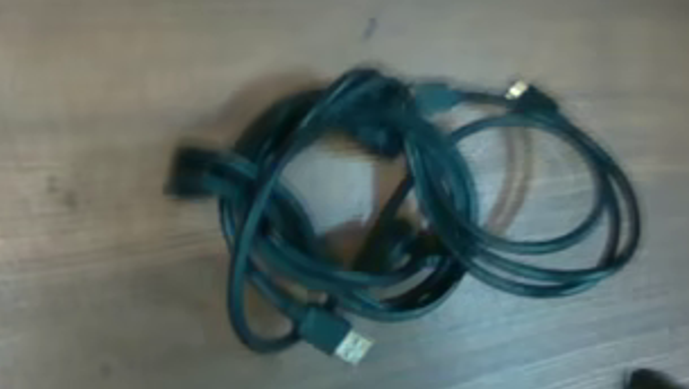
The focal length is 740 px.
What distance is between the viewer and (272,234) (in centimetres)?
27.8

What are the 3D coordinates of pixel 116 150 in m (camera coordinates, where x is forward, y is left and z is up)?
(0.274, 0.087, 0.017)

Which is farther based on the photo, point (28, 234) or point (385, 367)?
point (385, 367)

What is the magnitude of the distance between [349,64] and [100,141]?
119 millimetres

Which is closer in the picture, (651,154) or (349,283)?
(349,283)

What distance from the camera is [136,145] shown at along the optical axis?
27.9 centimetres

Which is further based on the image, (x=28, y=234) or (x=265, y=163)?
(x=265, y=163)

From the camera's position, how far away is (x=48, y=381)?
0.845 ft

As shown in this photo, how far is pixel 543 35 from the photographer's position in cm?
40.4

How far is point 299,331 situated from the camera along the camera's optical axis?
0.293m

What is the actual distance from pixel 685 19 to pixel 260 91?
0.314m

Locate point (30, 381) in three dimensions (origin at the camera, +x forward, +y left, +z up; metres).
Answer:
(0.254, 0.109, -0.065)

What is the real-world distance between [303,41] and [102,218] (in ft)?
0.382

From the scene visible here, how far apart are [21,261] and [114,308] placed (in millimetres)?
38

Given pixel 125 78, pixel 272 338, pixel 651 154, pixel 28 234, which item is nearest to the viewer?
pixel 28 234

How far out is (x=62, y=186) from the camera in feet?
0.862

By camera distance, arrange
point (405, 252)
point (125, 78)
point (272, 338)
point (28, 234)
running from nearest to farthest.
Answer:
1. point (28, 234)
2. point (125, 78)
3. point (272, 338)
4. point (405, 252)

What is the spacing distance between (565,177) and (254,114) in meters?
0.189

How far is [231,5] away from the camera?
0.303 m

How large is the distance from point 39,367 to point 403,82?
7.84 inches

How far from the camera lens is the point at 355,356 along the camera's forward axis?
0.319 m

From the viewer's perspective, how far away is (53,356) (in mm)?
258

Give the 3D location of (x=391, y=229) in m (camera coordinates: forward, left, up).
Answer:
(0.328, -0.020, -0.015)
